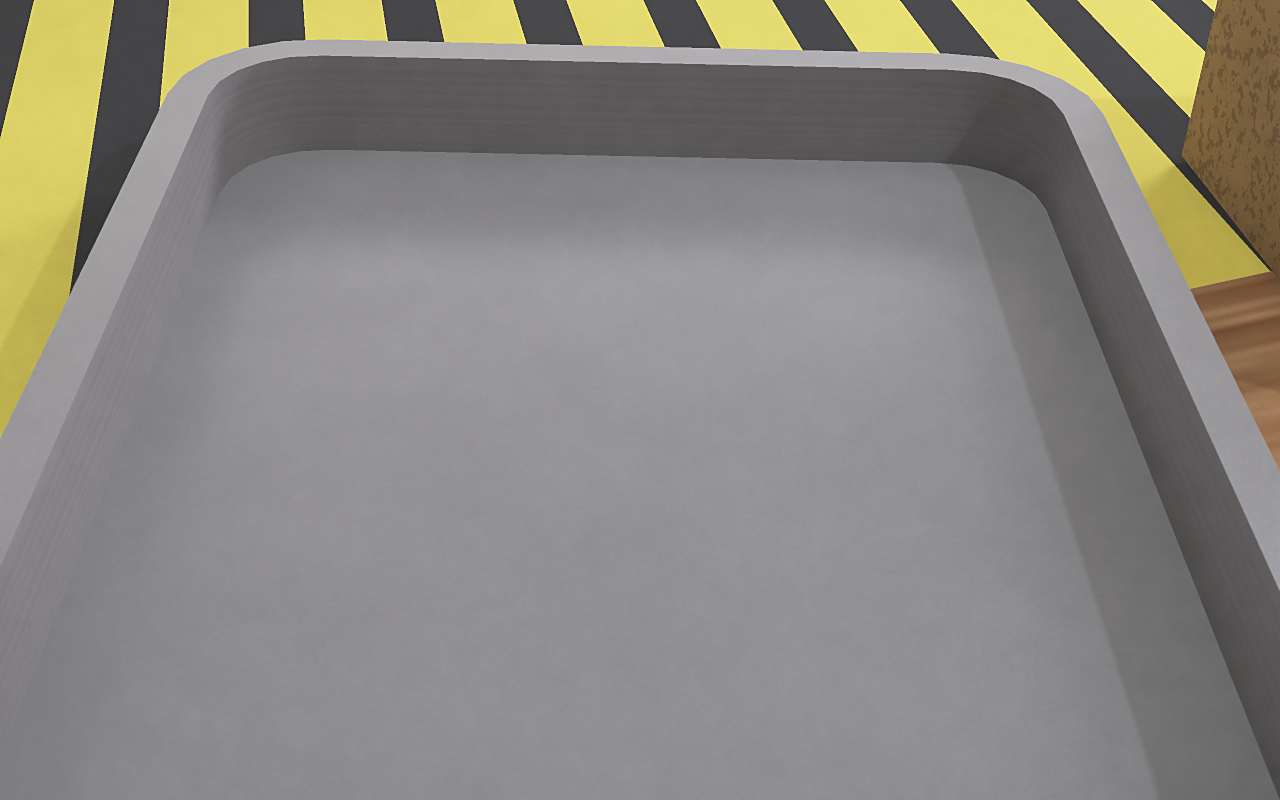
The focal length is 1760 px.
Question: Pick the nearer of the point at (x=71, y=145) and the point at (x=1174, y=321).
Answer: the point at (x=1174, y=321)

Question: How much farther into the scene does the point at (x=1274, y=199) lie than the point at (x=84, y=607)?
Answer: about 8.3 cm

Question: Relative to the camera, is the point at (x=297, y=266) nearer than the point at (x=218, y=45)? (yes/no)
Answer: yes

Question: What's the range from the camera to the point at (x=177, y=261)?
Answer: about 30.0 cm

